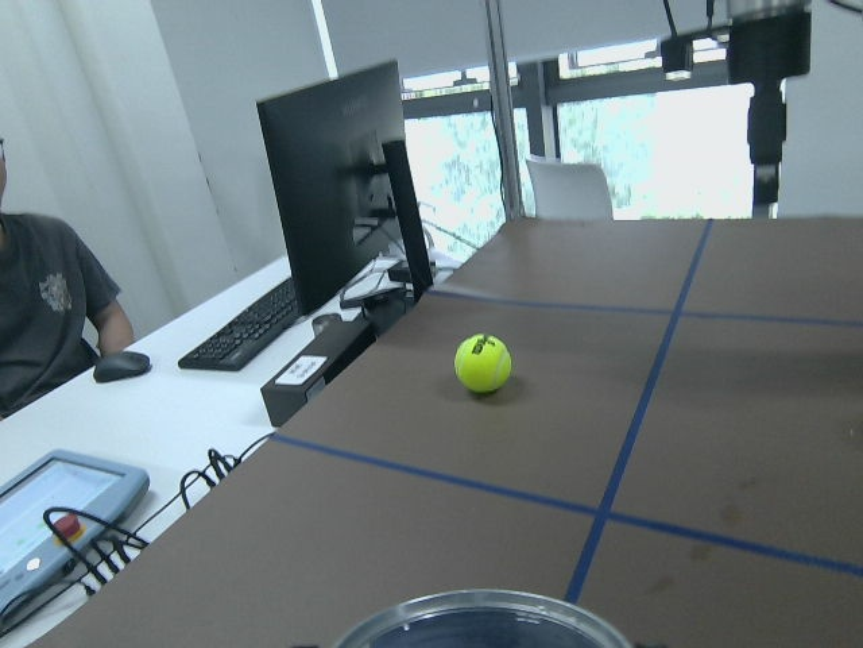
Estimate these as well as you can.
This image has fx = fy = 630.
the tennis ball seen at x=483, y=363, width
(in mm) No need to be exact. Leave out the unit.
65
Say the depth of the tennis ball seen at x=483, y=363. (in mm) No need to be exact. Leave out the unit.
728
